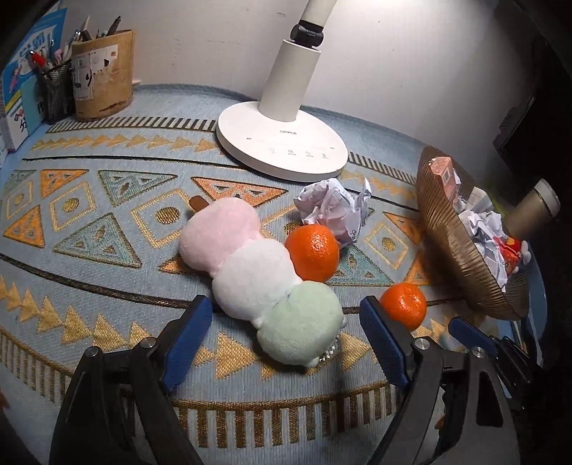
Q: Of the two, the point at [265, 409] and the point at [338, 337], which is closest to the camera?
1: the point at [265, 409]
2: the point at [338, 337]
A: 1
Q: Of the point at [275, 420] and the point at [371, 182], which has the smaller depth?
1: the point at [371, 182]
2: the point at [275, 420]
A: 2
Q: The point at [178, 225] — depth?
1: 16 inches
2: 6 inches
3: 9 inches
4: 26 inches
A: 2
